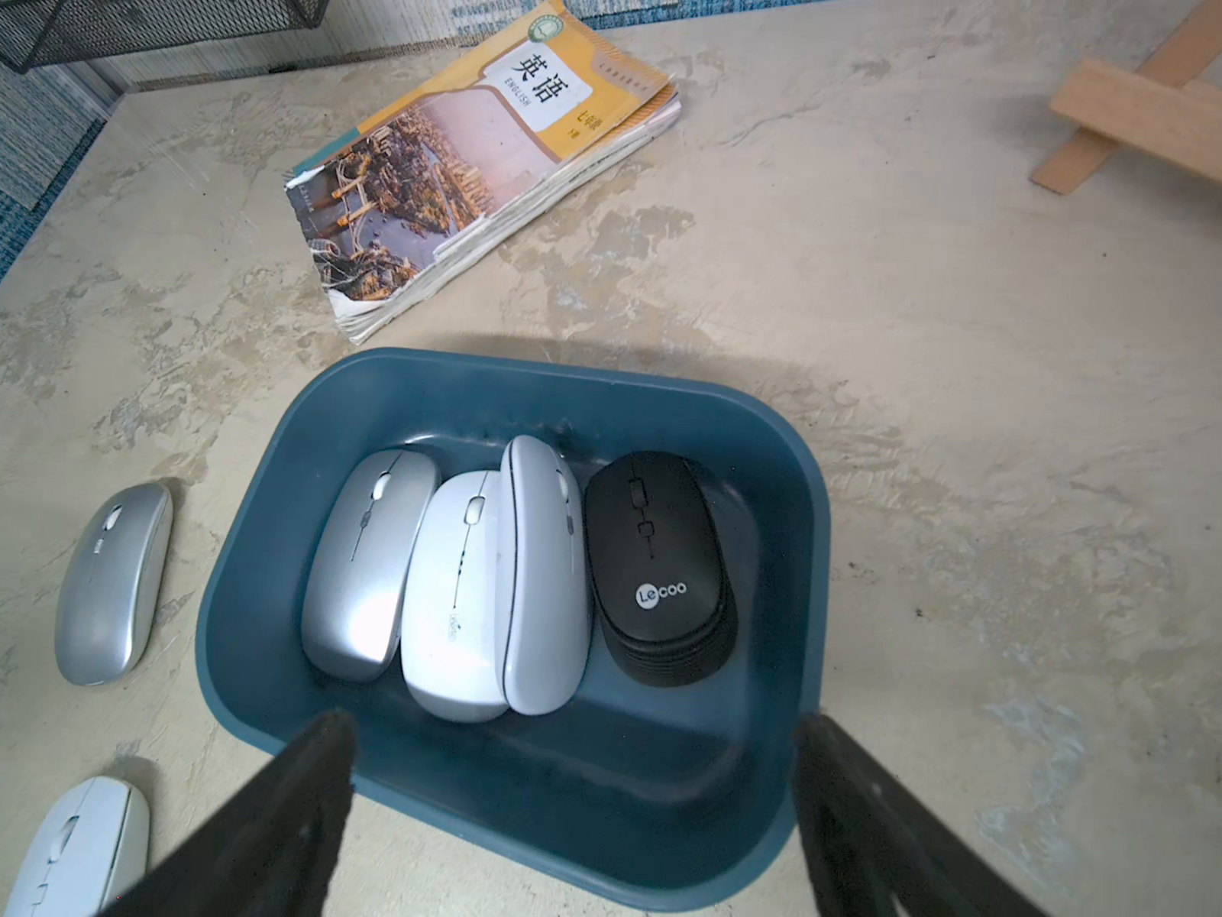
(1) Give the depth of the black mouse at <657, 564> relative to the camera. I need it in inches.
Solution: 8.6 in.
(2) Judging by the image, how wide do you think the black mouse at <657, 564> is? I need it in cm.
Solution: 5.7 cm.
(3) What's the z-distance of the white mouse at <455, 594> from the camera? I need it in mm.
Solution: 234 mm.
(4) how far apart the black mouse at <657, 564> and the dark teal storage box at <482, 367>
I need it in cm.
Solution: 11.3 cm.
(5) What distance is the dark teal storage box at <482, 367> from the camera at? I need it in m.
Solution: 0.237 m.
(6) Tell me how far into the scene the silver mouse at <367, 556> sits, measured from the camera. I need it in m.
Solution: 0.259 m.
